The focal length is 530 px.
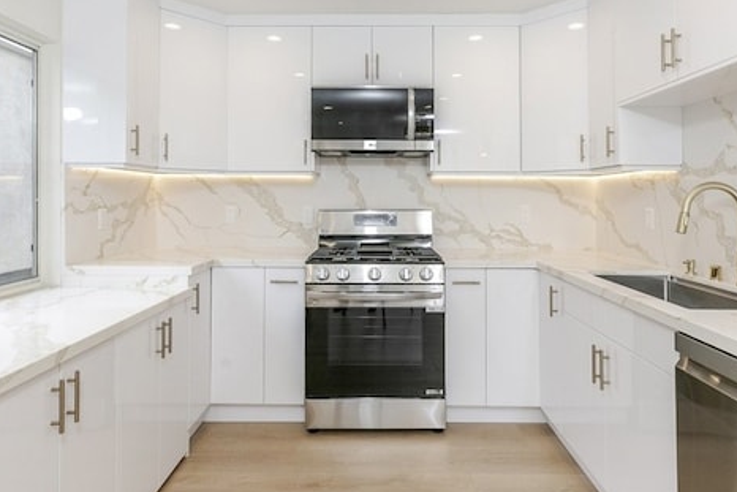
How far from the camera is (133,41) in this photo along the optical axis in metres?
2.51

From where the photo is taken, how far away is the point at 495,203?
3478mm

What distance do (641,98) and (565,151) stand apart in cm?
63

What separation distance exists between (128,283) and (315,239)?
4.17ft

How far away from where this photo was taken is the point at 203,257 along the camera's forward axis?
3005 mm

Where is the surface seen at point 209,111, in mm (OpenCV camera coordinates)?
(-927, -783, 3009)

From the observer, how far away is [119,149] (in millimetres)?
2455

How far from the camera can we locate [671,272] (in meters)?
2.54

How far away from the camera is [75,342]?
1.44 metres

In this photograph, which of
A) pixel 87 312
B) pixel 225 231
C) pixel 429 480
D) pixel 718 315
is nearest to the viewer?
pixel 718 315

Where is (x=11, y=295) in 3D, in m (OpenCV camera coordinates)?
(-1.47, 0.20, 2.11)

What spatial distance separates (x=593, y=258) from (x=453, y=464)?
1425 millimetres

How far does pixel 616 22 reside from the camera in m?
2.57

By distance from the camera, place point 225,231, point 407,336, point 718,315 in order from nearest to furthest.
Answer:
point 718,315, point 407,336, point 225,231

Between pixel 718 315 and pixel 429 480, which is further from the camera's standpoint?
pixel 429 480

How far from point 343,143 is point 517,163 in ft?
3.39

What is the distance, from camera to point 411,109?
294 cm

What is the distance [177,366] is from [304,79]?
1.75 metres

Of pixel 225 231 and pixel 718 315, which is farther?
pixel 225 231

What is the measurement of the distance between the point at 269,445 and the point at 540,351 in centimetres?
152

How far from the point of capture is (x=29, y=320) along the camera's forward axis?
1.70m

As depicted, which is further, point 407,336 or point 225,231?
point 225,231

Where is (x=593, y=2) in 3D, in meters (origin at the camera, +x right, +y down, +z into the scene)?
(1.17, -1.27, 2.80)
